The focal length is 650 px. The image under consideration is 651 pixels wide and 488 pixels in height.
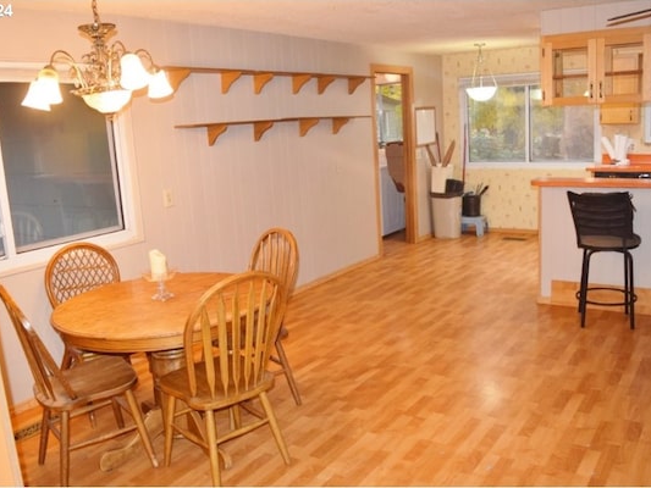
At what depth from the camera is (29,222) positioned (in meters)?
3.87

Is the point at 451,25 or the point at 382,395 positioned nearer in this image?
the point at 382,395

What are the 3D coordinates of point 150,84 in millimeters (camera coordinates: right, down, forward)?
(-764, -699, 2884)

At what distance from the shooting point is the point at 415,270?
253 inches

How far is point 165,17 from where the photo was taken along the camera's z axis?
432 cm

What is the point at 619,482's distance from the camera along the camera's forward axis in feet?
8.39

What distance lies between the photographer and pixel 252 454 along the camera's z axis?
3.01 m

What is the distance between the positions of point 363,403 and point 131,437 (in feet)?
3.88

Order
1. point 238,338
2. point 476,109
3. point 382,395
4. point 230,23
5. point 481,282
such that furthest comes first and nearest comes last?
point 476,109
point 481,282
point 230,23
point 382,395
point 238,338

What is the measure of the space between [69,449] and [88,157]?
2.05 metres

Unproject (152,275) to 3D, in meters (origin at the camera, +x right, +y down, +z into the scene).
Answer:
(-0.82, 0.15, 3.11)

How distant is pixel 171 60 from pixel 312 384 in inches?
95.4

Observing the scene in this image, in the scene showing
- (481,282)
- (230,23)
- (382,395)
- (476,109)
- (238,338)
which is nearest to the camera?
(238,338)

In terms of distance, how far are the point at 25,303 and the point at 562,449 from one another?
115 inches

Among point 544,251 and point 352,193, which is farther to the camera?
point 352,193

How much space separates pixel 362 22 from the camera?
196 inches

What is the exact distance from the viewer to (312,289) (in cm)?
591

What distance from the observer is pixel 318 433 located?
10.4ft

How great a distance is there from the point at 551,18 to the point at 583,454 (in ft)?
11.8

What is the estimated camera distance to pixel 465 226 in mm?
8219

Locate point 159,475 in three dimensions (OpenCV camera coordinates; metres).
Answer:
(-0.73, 1.01, 2.88)

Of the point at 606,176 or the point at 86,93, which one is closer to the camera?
the point at 86,93

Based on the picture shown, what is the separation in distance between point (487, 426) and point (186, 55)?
322cm
